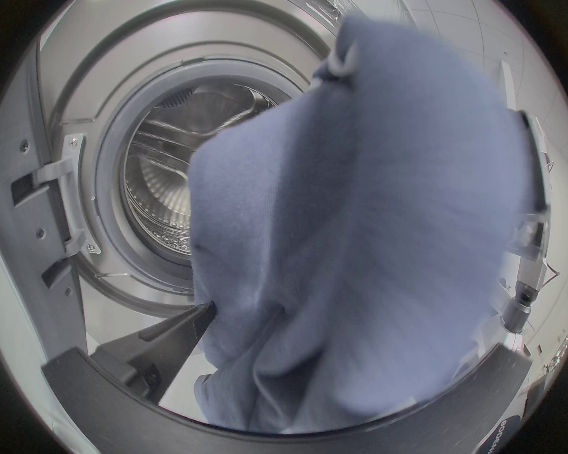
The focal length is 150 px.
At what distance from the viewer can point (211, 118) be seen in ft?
1.06

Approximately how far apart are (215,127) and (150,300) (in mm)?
407

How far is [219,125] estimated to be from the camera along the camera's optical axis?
13.45 inches

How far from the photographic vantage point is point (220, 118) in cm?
33.6

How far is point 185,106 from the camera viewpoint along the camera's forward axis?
0.28m

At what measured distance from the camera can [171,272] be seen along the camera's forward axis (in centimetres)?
19.1

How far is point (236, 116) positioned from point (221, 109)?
0.04 metres

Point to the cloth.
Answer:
[355, 237]

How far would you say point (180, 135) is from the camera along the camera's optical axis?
11.83 inches

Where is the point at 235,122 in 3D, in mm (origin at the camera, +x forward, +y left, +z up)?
(361, 132, 285)

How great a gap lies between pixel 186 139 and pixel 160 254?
0.947 feet

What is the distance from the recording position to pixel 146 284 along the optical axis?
158 mm

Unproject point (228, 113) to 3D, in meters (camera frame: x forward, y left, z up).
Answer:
(0.341, 0.150, 0.304)

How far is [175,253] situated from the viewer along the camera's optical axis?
233 millimetres
